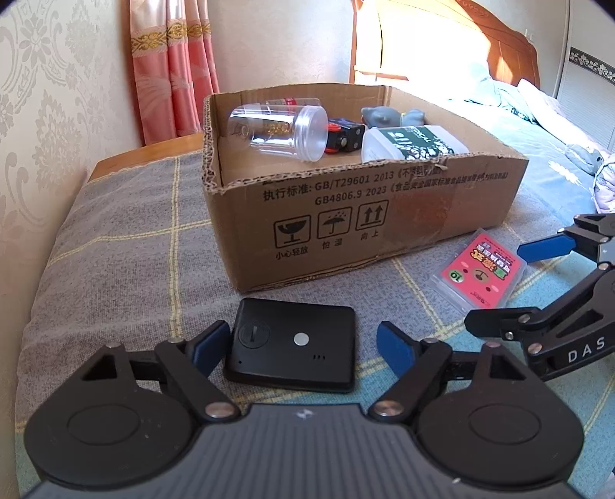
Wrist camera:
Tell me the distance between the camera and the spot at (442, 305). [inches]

6.8 inches

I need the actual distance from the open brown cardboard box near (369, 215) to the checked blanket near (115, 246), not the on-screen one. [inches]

7.7 inches

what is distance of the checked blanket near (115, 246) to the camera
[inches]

7.8 inches

